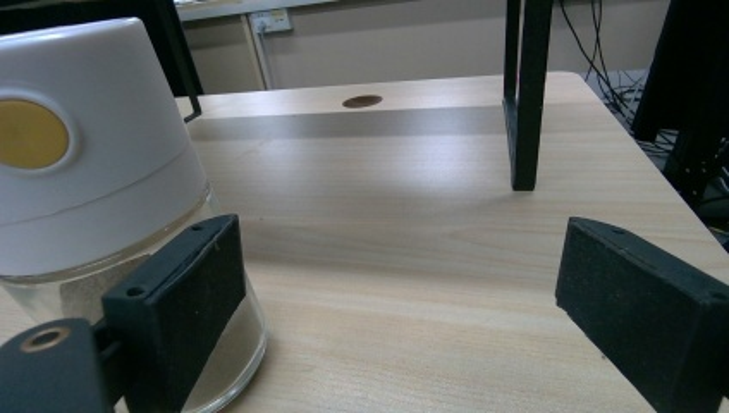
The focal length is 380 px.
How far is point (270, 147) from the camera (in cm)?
47.1
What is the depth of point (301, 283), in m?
0.25
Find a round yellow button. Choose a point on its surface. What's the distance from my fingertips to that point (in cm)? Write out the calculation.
Where the fingertips would meet: at (393, 228), depth: about 11.2 cm
Round yellow button: at (33, 133), depth: about 11.4 cm
Forward = object depth - fingertip depth = 11.4 - 11.2 = 0.2 cm
Right of the fingertips: about -11.0 cm
Down from the fingertips: about -2.9 cm
Total distance = sqrt(forward^2 + right^2 + down^2) = sqrt(0.2^2 + (-11.0)^2 + (-2.9)^2) = 11.4 cm
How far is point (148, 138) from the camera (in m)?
0.14
